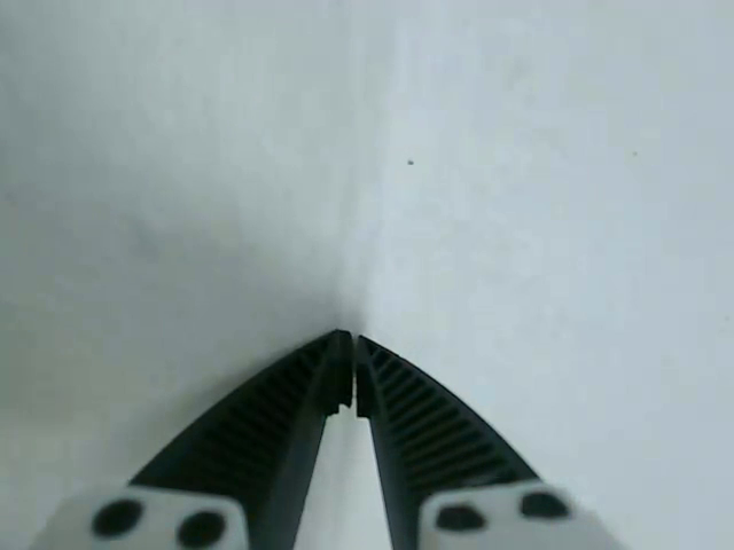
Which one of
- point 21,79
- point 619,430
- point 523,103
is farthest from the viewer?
point 619,430

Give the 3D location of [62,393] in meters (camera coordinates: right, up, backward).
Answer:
(-0.068, -0.025, -0.112)

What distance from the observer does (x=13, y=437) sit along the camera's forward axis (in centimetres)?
11.2

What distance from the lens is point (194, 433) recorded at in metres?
0.092

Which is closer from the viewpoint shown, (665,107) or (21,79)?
(21,79)

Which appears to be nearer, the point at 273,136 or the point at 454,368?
the point at 273,136

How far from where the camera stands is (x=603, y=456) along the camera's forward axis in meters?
0.147

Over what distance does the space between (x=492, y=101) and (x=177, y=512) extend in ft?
0.324

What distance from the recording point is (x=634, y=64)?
0.119 m

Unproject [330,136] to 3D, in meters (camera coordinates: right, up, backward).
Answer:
(-0.010, 0.029, -0.109)

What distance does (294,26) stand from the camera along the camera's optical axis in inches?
4.05

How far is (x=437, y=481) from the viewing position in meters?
0.084

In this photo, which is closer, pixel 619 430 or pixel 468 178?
pixel 468 178

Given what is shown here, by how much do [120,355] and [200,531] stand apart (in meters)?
0.053

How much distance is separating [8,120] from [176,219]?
3.4 cm

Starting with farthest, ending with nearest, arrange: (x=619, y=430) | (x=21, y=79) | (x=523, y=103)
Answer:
(x=619, y=430) → (x=523, y=103) → (x=21, y=79)

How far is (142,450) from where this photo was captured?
0.391 ft

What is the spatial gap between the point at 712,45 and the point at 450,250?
7.9 centimetres

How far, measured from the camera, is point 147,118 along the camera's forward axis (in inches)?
3.99

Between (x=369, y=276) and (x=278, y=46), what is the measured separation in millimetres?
52

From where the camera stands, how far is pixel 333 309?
119mm

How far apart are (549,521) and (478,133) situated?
0.259ft

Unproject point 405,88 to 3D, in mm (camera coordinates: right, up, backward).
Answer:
(6, 40, -110)
